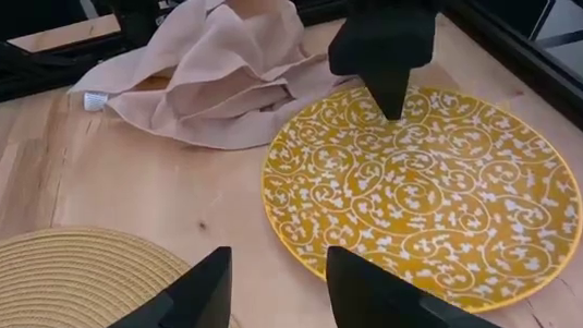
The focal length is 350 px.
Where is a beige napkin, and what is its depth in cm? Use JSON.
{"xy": [232, 58], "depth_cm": 32.8}
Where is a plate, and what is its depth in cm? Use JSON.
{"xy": [440, 190], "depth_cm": 26.8}
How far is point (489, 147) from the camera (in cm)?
27.5
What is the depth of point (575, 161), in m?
0.269
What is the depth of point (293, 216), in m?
0.269
